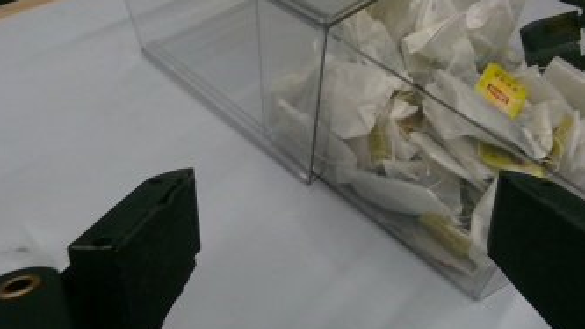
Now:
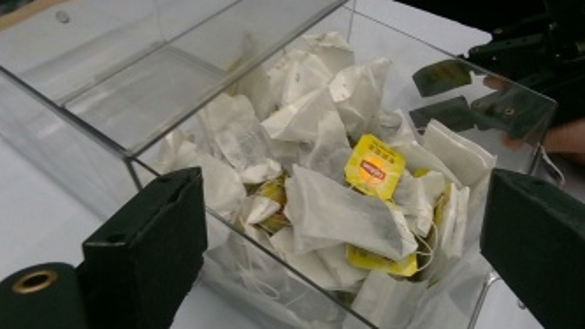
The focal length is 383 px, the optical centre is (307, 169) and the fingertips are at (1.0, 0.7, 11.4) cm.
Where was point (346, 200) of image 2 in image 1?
[484, 104]
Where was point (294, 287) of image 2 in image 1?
[433, 173]
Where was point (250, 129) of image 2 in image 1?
[388, 46]
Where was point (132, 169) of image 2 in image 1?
[326, 40]
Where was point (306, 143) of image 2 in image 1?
[439, 62]
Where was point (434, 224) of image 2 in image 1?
[557, 144]
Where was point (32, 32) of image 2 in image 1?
out of view
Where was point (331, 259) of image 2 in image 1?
[465, 155]
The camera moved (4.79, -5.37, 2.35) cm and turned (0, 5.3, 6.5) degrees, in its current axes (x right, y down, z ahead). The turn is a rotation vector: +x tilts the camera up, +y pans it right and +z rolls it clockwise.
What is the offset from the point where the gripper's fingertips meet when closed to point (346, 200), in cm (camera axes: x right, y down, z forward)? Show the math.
In image 1: (484, 104)
Lens distortion: small
Corrected for the turn = (484, 104) rotated by (0, -5.3, -6.5) degrees = (435, 89)
Parallax in y = 89 − 200 = -111 px
Pixels from centre = 89 − 169 = -80 px
Depth = (focal length × move down − pixels from centre × move ahead) / parallax = (383 × (-5.37) − (-80) × 2.35) / (-111) = (-2056.71 − (-188)) / (-111) = -1868.71 / (-111) = 16.8 cm
Right of the camera = (x − centre x) × depth / focal length = (346 − 307) × 16.8 / 383 = 1.7 cm
Down from the camera = (y − centre y) × depth / focal length = (200 − 169) × 16.8 / 383 = 1.4 cm
From the fingertips = (right, down, depth) − fingertips = (1.7, 1.4, 16.8) − (1.0, 0.7, 11.4) = (0.7, 0.7, 5.4) cm
Between the fingers? no
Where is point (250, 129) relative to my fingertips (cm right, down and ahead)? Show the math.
In image 1: (388, 46)
Lens distortion: small
Corrected for the turn = (388, 46) rotated by (0, -5.3, -6.5) degrees = (338, 41)
Parallax in x = 338 − 250 = 88 px
Pixels from centre = 338 − 307 = 31 px
Depth = (focal length × move right − pixels from centre × move ahead) / parallax = (383 × 4.79 − 31 × 2.35) / 88 = (1834.57 − 72.85) / 88 = 1761.72 / 88 = 20.0 cm
Right of the camera = (x − centre x) × depth / focal length = (250 − 307) × 20.0 / 383 = -3.0 cm
Down from the camera = (y − centre y) × depth / focal length = (129 − 169) × 20.0 / 383 = -2.1 cm
From the fingertips = (right, down, depth) − fingertips = (-3.0, -2.1, 20.0) − (1.0, 0.7, 11.4) = (-4.0, -2.8, 8.6) cm
Between the fingers? no
